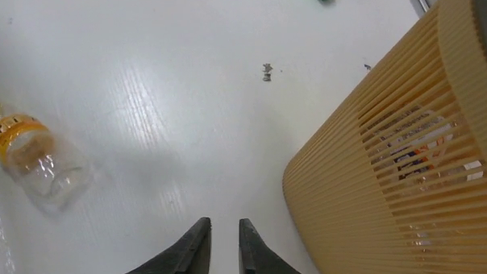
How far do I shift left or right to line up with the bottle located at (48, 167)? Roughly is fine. left by 21 cm
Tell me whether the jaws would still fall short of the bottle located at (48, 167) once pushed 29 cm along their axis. no
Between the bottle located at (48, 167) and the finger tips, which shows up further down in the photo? the finger tips
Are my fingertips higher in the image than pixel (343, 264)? yes
